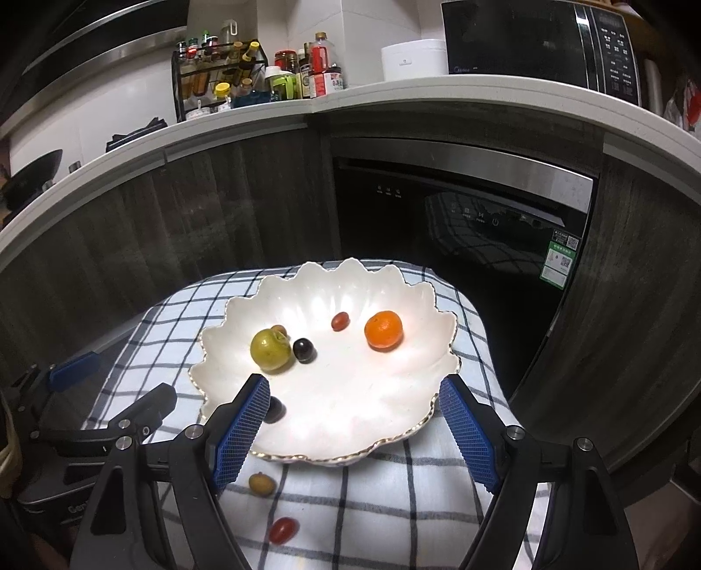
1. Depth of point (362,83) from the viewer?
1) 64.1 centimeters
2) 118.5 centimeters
1
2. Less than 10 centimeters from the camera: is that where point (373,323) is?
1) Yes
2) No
2
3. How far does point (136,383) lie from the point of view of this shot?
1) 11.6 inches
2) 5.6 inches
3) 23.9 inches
1
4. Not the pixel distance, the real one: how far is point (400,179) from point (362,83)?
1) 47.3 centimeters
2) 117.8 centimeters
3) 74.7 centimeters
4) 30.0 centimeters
1
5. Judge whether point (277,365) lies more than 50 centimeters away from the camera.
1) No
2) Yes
1
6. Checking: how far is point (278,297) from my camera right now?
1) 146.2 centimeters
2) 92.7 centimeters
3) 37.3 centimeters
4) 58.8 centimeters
3
